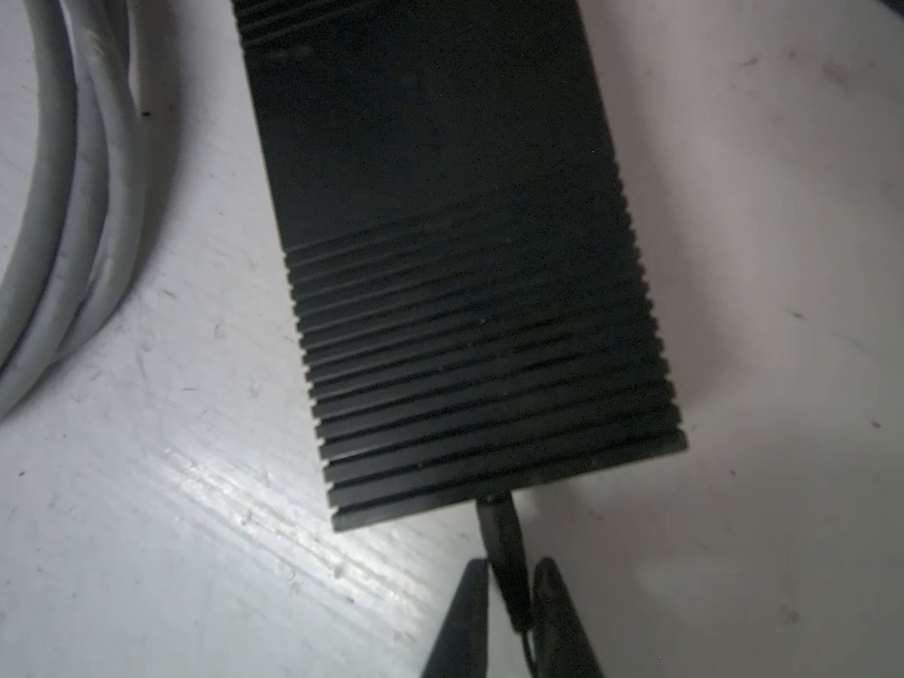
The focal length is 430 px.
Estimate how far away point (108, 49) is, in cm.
9.8
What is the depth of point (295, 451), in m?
0.11
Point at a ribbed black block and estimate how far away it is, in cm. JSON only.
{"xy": [481, 343], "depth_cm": 7.9}
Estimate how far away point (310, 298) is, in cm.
8.2
